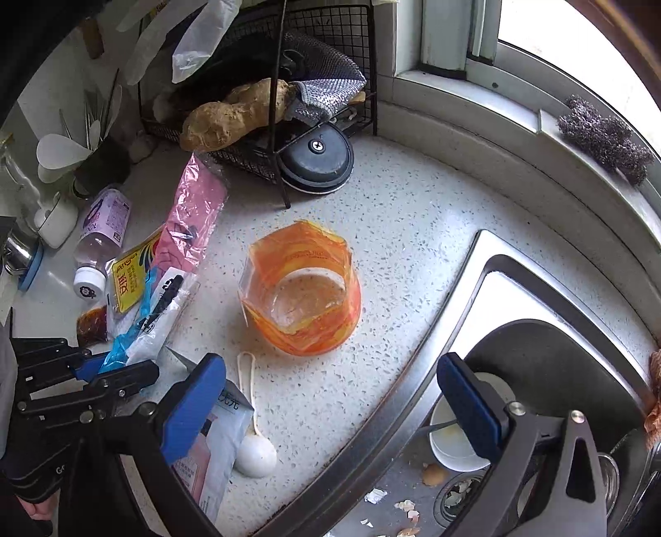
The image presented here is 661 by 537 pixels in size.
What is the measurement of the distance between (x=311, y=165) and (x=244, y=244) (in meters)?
0.100

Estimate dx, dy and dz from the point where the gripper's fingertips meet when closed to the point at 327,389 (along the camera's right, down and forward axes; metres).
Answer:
(-0.003, 0.034, 0.031)

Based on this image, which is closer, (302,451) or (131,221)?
(302,451)

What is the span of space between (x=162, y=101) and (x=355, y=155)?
0.341m

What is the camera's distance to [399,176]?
24.4 centimetres

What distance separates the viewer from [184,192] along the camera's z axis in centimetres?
18.6

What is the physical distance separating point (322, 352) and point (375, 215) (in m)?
0.131

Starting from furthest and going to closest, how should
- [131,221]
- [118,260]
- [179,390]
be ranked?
[131,221] > [118,260] > [179,390]

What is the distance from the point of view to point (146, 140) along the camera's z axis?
0.313 metres

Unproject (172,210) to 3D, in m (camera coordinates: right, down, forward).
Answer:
(-0.137, -0.065, 0.180)

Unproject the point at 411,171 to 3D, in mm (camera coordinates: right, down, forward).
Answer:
(90, -126, 247)

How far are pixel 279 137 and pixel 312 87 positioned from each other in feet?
0.198

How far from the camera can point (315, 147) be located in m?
0.229

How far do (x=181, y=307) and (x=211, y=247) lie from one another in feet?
0.216

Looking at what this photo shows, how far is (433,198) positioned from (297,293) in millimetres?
164

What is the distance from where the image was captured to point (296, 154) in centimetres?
21.7

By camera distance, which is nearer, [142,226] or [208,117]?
[208,117]

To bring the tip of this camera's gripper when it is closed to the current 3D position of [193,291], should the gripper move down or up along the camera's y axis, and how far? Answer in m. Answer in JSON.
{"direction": "up", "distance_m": 0.031}

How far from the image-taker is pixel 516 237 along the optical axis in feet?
0.673

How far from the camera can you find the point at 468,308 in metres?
0.180

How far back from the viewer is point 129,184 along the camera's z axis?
0.293 m

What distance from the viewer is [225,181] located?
249mm

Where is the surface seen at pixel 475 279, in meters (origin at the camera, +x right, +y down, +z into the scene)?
(0.123, -0.005, 0.187)

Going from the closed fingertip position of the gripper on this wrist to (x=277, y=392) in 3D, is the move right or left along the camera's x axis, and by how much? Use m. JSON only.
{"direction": "left", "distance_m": 0.038}

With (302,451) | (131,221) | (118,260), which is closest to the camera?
(302,451)

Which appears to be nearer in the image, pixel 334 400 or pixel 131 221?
pixel 334 400

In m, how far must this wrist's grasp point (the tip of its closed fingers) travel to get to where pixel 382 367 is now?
0.055
